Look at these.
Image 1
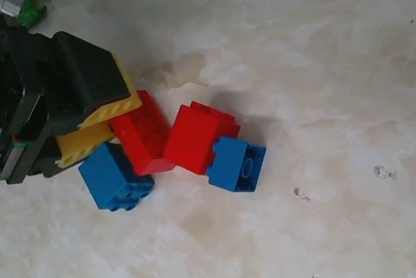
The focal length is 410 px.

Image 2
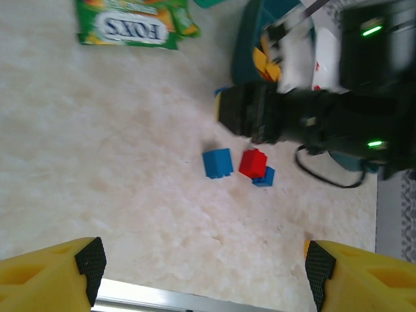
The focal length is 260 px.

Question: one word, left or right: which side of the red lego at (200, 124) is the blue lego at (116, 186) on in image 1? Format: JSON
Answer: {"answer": "left"}

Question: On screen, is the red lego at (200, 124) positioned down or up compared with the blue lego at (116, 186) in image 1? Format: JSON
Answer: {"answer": "up"}

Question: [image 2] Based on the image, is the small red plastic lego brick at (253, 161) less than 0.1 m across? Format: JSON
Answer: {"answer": true}

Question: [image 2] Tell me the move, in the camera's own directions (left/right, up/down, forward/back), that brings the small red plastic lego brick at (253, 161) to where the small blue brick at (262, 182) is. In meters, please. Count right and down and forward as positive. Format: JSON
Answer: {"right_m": 0.018, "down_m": 0.037, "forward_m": 0.016}

